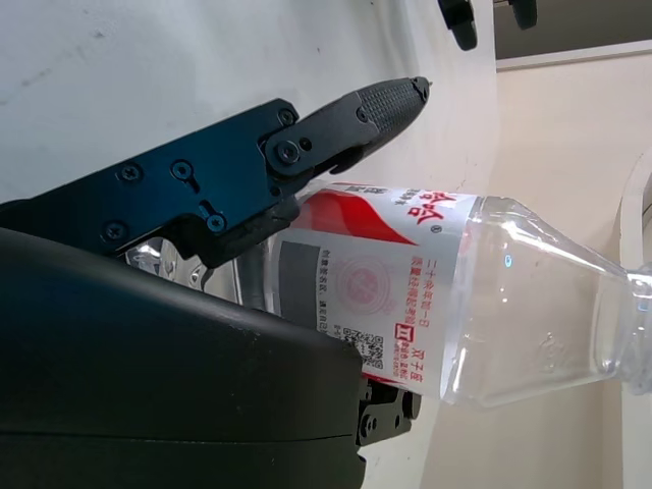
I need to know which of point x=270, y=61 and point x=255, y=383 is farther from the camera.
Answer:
point x=270, y=61
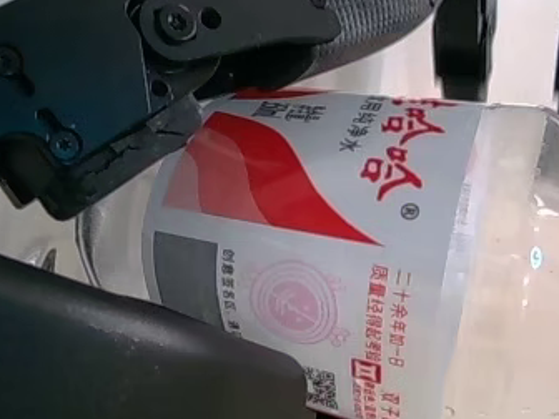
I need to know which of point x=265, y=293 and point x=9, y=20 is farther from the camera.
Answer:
point x=265, y=293
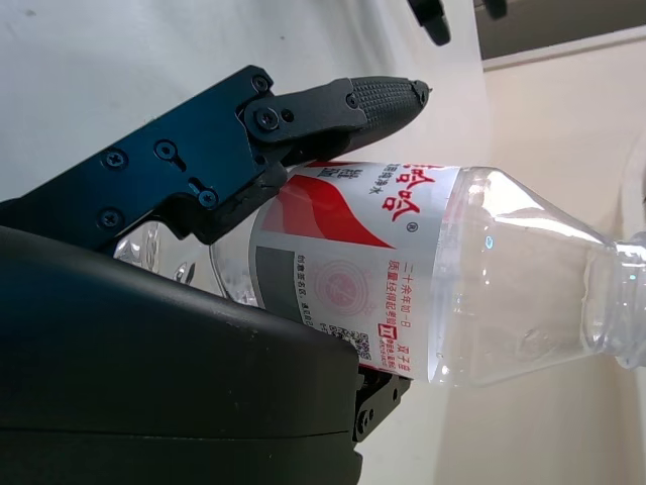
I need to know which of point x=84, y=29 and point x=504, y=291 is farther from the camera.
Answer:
point x=84, y=29
